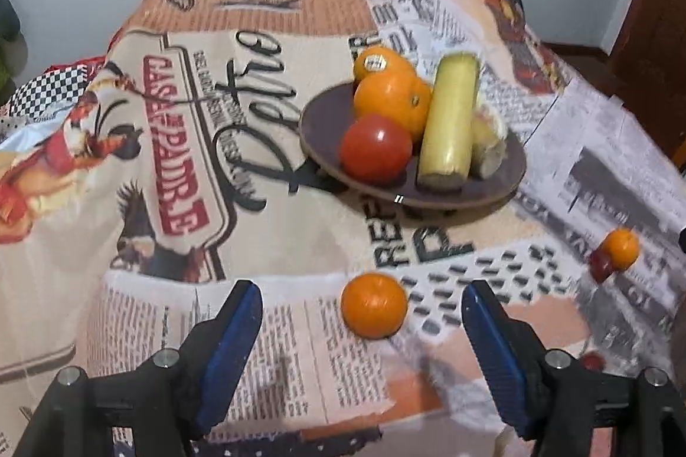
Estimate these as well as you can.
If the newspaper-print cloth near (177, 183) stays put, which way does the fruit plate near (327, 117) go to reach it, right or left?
left

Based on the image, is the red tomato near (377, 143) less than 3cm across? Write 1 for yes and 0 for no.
0

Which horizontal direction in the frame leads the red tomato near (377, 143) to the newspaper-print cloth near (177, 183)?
left

